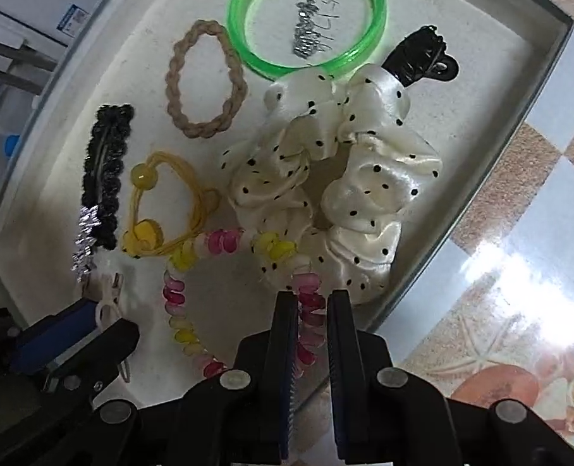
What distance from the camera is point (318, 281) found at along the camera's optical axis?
141 millimetres

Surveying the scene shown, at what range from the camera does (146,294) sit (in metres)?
0.197

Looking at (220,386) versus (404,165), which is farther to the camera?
(404,165)

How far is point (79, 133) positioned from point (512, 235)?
24.6 cm

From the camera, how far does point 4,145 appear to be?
692mm

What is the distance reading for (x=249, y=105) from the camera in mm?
177

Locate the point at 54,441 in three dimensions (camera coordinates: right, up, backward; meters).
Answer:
(-0.081, -0.073, -0.103)

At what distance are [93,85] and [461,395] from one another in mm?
267

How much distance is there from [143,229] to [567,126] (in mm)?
216

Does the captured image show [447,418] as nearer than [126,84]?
Yes

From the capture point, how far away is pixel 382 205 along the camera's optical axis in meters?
0.127

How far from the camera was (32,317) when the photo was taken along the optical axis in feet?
0.660

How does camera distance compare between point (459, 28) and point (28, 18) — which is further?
point (28, 18)

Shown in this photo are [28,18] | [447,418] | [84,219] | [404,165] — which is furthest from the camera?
[28,18]

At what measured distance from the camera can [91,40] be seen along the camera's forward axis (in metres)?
0.182

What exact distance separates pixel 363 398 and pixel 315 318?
56mm

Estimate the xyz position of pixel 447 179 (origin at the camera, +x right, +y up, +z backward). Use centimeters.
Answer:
(7.0, 2.3, -15.8)

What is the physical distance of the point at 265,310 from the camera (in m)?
0.178

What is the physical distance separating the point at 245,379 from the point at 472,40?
0.559ft

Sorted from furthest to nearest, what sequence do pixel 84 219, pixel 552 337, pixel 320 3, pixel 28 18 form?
pixel 28 18 > pixel 84 219 > pixel 320 3 > pixel 552 337

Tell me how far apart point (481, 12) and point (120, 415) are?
8.21 inches

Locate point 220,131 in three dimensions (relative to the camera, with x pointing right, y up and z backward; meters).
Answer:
(-0.032, 0.048, -0.181)

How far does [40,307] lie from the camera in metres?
0.213
